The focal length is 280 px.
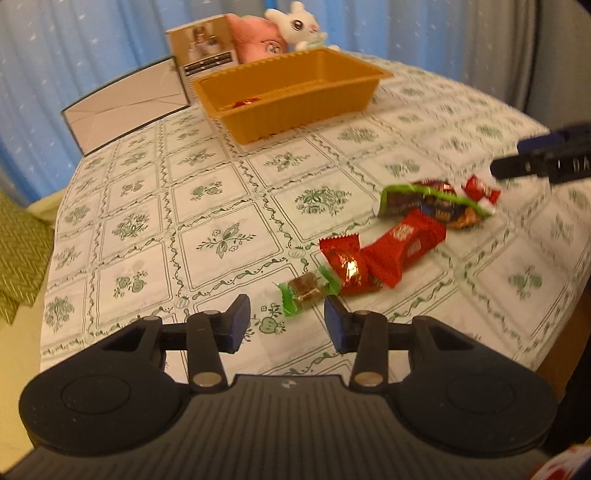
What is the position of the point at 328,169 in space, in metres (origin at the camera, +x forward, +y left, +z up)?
(0.295, -0.043, 0.070)

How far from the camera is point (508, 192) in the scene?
0.758 feet

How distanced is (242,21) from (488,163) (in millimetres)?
573

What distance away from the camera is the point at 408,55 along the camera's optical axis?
31.74 inches

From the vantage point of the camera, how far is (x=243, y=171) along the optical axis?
0.318 m

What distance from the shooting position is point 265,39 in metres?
0.528

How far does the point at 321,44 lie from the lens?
0.555m

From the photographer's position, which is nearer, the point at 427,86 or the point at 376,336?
the point at 376,336

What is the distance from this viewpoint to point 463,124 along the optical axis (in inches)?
13.24

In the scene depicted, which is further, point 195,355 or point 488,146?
point 488,146

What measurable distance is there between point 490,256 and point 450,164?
132mm

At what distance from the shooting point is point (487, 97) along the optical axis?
0.405 meters

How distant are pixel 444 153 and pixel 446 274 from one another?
7.02 inches

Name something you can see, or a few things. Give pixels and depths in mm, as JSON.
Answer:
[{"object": "green-wrapped candy", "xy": [305, 294], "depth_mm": 182}]

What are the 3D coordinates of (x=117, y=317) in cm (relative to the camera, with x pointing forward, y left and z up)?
(20.2, 15.1, -7.4)

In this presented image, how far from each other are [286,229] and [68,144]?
109.7cm

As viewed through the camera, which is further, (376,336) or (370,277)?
(370,277)

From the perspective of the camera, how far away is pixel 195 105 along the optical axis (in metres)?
0.528
